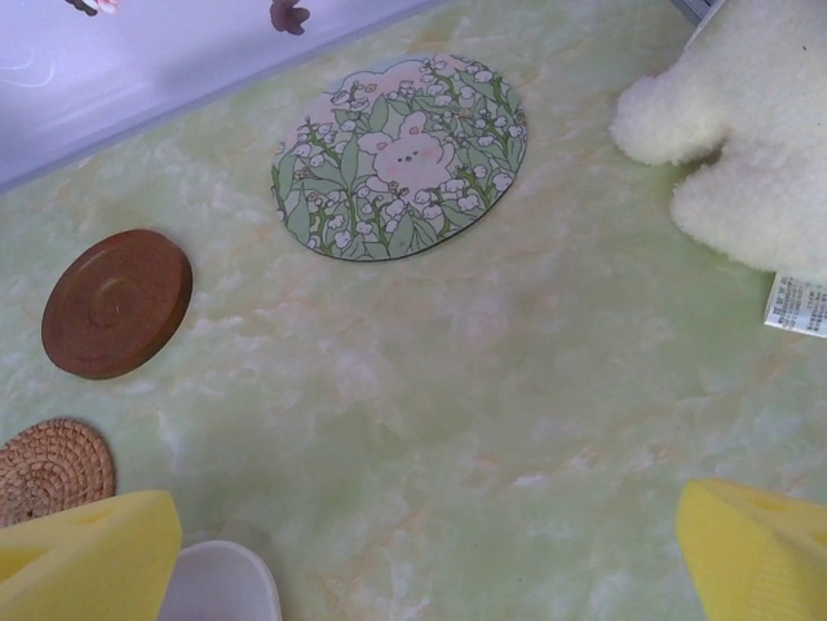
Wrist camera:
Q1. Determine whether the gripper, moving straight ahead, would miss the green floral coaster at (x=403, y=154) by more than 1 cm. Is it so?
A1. yes

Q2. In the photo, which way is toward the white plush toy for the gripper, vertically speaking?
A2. up

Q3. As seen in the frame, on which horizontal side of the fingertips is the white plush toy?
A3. right

